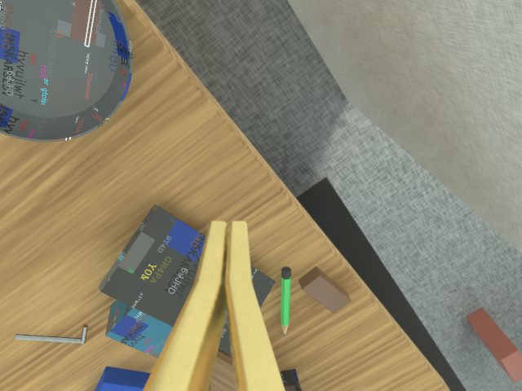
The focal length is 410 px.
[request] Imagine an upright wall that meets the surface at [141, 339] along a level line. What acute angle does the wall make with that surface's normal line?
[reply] About 0 deg
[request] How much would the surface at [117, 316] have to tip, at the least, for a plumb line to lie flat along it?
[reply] About 0 deg
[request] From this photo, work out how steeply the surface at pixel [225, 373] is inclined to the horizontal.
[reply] About 42 deg
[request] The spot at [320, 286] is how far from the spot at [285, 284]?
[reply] About 3 cm
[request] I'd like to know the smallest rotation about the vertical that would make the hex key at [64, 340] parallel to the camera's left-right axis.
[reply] About 17 deg
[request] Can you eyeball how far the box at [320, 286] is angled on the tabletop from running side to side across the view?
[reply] About 48 deg
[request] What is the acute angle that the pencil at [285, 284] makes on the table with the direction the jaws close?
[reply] About 89 deg
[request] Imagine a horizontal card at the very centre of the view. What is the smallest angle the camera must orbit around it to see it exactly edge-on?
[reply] About 58 deg
